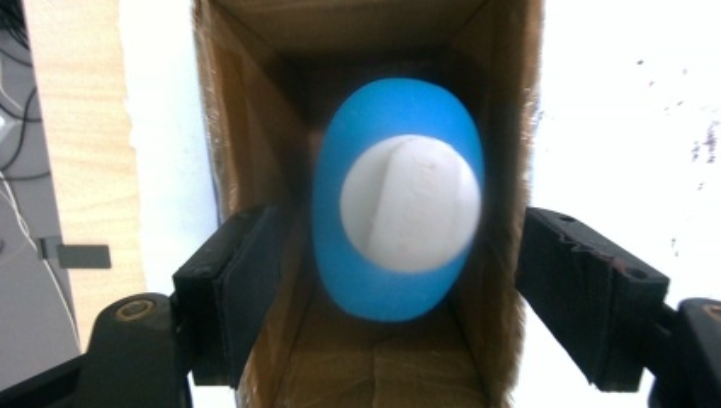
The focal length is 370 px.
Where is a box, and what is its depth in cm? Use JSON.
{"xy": [291, 53], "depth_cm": 19.2}
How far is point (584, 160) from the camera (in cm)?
27.2
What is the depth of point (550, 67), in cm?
26.1
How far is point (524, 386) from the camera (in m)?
0.31
